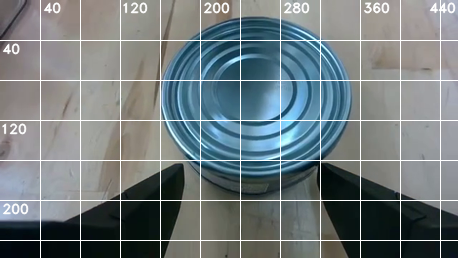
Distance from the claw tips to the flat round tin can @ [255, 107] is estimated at 3 cm.
